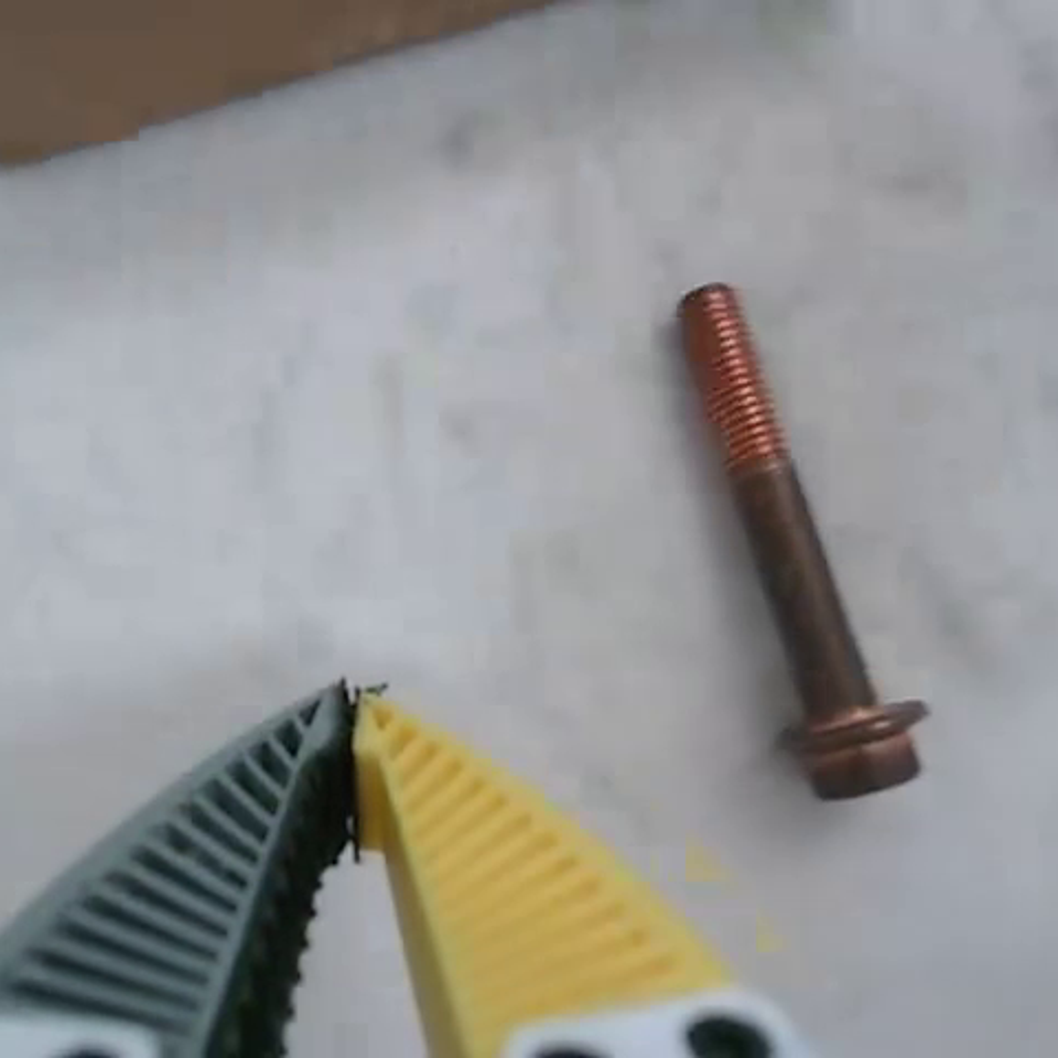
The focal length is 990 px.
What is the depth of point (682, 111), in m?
0.165
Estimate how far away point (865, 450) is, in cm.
15.6
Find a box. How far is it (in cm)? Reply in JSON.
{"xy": [142, 54], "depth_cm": 14.3}
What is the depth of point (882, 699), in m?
0.150
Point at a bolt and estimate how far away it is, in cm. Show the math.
Position in the image: (801, 541)
Opposite edges: (676, 334), (884, 787)
Span in pixels = sqrt((884 - 676)^2 + (787 - 334)^2) = 498 px
True span: about 7.3 cm
Depth = focal length * true span / span in pixels = 990 * 7.3 / 498 = 14.5 cm
